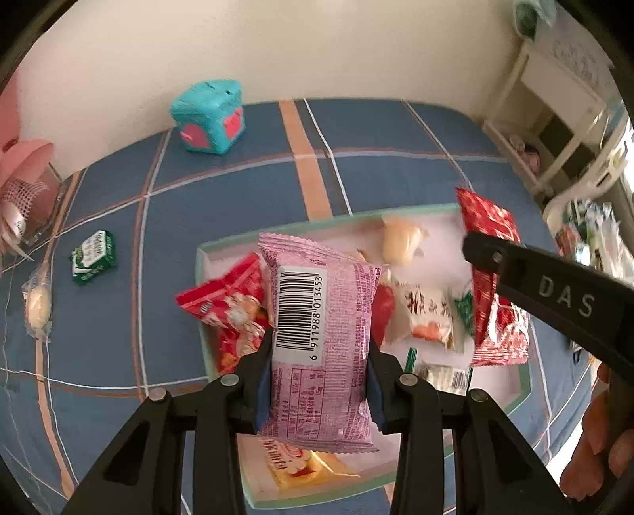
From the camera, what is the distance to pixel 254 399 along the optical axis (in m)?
0.070

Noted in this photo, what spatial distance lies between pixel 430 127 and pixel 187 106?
38.3cm

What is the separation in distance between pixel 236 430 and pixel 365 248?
0.659 ft

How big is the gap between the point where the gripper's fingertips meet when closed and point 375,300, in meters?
0.057

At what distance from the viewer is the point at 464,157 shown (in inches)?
12.50

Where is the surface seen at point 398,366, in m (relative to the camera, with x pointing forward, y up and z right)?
(0.086, -0.037, 0.032)

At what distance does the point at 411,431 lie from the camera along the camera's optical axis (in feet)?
0.176

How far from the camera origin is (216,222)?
0.773 ft

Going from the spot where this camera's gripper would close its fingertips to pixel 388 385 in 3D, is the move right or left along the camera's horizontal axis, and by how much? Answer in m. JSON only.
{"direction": "right", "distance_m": 0.026}

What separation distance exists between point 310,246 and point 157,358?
7.35 inches

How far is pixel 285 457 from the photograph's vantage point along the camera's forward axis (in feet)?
0.400

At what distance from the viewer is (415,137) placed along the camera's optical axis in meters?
0.320

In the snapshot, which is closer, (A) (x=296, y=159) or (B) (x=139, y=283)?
(B) (x=139, y=283)

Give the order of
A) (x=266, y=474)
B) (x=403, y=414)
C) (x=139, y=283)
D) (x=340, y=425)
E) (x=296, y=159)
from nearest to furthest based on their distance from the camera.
(x=403, y=414) < (x=340, y=425) < (x=266, y=474) < (x=139, y=283) < (x=296, y=159)

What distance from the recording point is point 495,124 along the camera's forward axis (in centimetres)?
39.1

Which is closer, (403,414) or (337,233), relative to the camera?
(403,414)

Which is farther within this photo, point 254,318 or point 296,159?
point 296,159

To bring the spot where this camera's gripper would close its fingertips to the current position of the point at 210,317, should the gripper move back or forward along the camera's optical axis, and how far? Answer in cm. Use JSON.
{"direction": "forward", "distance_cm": 2.5}

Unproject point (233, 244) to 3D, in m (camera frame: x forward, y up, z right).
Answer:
(0.206, 0.025, -0.072)

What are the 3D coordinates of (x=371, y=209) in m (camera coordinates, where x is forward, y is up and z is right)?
(0.255, 0.068, 0.060)

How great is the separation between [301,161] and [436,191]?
175 mm

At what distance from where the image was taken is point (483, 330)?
102 millimetres

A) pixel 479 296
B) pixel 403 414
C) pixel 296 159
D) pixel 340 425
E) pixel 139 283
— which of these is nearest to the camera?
pixel 403 414

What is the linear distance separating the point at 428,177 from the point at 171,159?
0.357m

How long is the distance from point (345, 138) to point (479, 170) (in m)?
0.229

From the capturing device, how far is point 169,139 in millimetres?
293

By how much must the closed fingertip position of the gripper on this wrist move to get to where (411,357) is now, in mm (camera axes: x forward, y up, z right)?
(55, -37, 80)
